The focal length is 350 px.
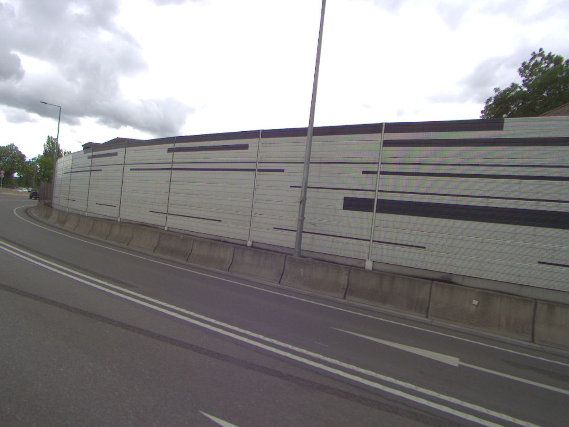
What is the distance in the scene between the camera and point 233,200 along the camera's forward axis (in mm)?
13568

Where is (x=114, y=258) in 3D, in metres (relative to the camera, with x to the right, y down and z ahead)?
(-5.36, 1.37, 10.72)

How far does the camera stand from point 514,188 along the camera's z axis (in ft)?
30.2

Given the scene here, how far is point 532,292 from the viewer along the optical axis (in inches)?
351

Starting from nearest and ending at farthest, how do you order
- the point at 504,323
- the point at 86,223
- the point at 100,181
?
the point at 504,323
the point at 86,223
the point at 100,181

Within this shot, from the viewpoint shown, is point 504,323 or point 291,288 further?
point 291,288

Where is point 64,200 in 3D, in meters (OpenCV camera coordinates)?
(-17.40, -1.00, 26.77)

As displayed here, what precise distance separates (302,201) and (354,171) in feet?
6.12

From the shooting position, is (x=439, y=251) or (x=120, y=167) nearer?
(x=439, y=251)

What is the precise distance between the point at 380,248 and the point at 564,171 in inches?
183

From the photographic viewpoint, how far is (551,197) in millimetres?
8850

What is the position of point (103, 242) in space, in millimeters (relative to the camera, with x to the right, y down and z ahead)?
(-8058, 1243, 15118)

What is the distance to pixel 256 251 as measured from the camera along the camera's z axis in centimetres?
1116

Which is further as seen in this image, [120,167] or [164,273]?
[120,167]

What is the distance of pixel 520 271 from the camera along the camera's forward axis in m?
9.03

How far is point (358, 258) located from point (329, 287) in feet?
5.49

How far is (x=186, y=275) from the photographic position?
31.4 feet

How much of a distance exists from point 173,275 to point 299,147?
5.90 metres

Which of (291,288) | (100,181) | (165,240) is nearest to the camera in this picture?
(291,288)

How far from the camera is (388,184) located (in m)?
10.5

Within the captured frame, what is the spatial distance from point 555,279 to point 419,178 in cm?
390

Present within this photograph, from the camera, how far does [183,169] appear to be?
15.4 m

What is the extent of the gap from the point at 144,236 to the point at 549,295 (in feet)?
44.5
